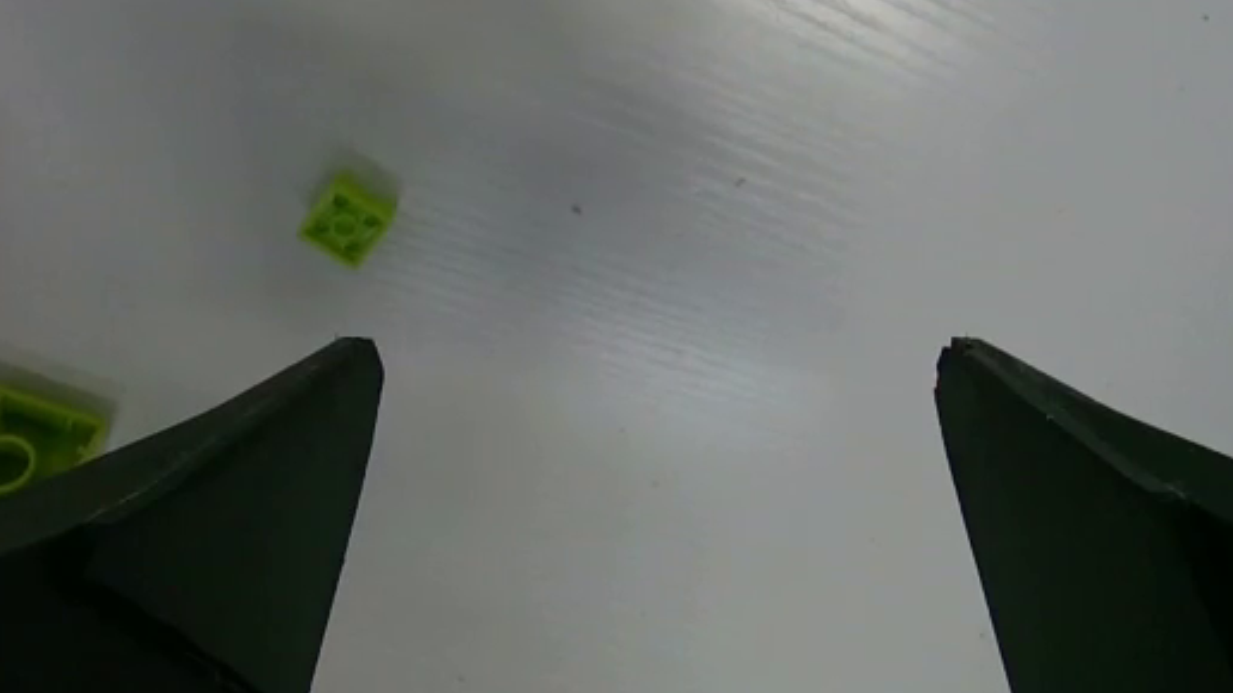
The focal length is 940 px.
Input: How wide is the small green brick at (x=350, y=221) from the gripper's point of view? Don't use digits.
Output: sixteen millimetres
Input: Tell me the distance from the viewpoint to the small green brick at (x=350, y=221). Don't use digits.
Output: two hundred seventeen millimetres
